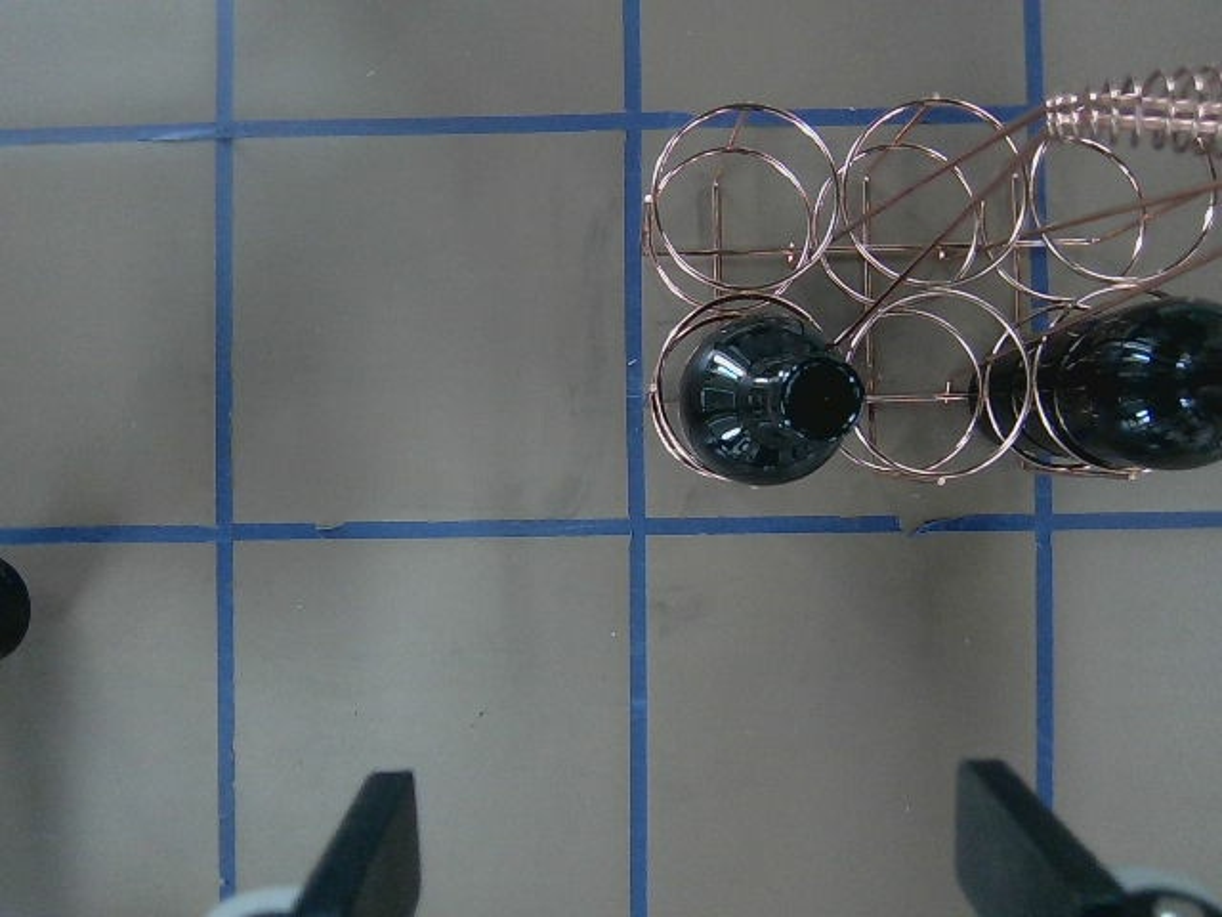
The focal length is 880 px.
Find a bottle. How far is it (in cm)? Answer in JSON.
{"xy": [770, 400], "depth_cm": 27.8}
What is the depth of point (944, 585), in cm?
51.7
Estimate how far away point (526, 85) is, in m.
0.521
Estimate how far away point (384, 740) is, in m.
0.523
